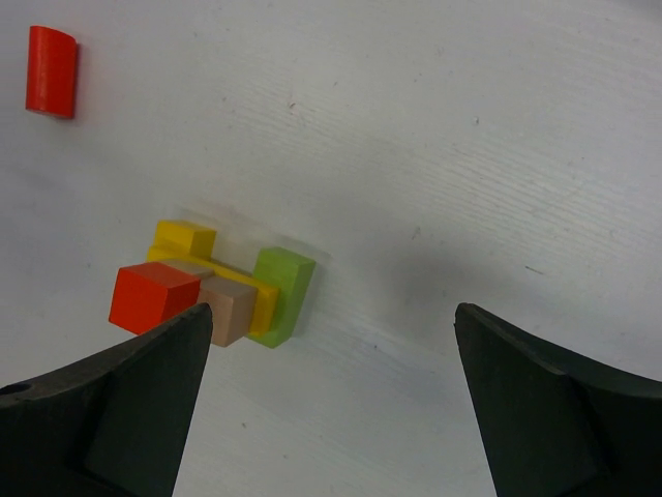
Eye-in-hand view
To grab the plain brown block at (x=231, y=299), do I steer left or right?
Answer:
Left.
Determine how far the end effector tips are from the red cube at (x=152, y=292).
Answer:
8.0 centimetres.
Euclidean distance, fingertips → the green block at (x=281, y=268)?
Answer:
7.0 centimetres.
Tell me the distance from the camera to the plain brown block at (x=231, y=299).
Answer:
18.1 centimetres.
